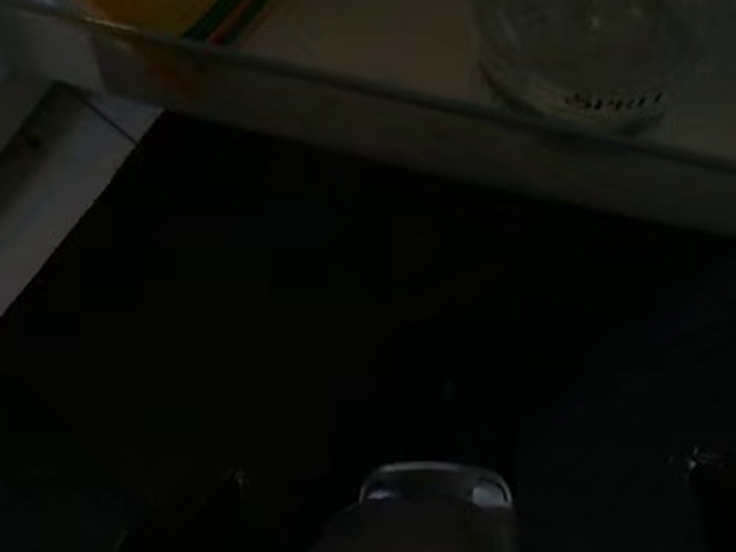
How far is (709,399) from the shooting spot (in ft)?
1.833

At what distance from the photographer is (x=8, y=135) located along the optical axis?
2.002ft

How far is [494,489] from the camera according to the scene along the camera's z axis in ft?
1.033

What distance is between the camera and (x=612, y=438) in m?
0.565

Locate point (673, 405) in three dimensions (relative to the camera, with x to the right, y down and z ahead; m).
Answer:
(0.220, 0.093, 0.562)

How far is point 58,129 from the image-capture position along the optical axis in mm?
637

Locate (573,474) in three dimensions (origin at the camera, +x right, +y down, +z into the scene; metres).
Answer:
(0.149, 0.144, 0.566)

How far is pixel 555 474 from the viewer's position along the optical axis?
56.8cm

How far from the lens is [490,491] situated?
1.013 ft

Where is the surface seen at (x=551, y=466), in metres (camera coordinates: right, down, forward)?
(0.134, 0.138, 0.569)

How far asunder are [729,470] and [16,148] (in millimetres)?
639

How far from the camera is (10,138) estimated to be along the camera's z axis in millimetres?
624

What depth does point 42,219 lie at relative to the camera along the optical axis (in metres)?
0.637
